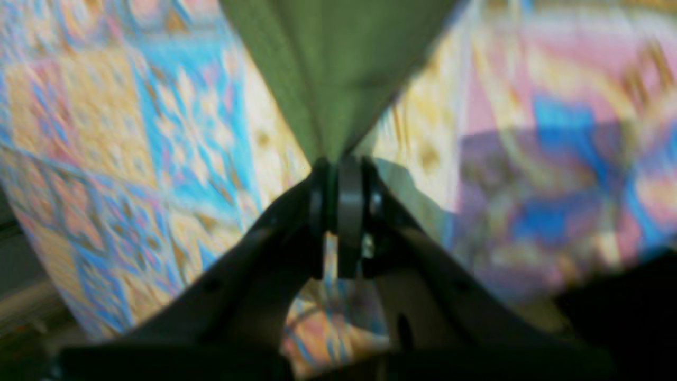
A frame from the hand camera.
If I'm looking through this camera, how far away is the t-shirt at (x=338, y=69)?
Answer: Around 99 millimeters.
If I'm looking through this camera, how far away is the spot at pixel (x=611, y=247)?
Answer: Around 85 millimeters.
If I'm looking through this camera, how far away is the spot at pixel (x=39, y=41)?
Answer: Around 216 millimeters.
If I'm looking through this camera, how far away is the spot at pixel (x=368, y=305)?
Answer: Around 142 millimeters.
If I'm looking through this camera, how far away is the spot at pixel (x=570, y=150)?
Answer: Around 82 millimeters.
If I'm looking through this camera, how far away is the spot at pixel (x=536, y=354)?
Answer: Around 41 millimeters.
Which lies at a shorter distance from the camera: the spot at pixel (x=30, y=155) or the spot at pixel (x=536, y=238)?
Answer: The spot at pixel (x=536, y=238).
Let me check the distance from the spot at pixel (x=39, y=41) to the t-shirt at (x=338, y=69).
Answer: Around 272 millimeters.
